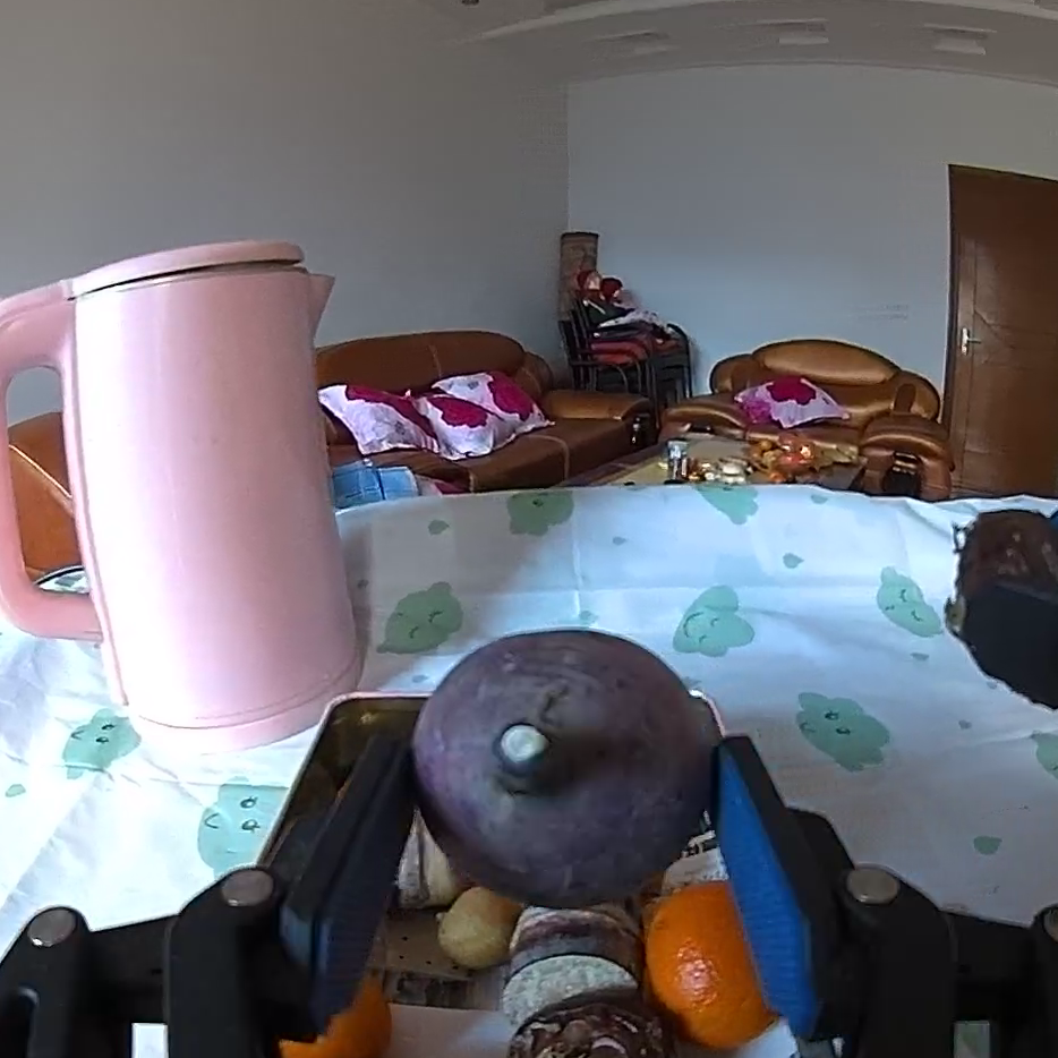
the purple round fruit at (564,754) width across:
0.047 metres.
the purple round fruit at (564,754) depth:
0.097 metres.
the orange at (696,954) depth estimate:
0.153 metres.
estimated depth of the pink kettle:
0.285 metres.
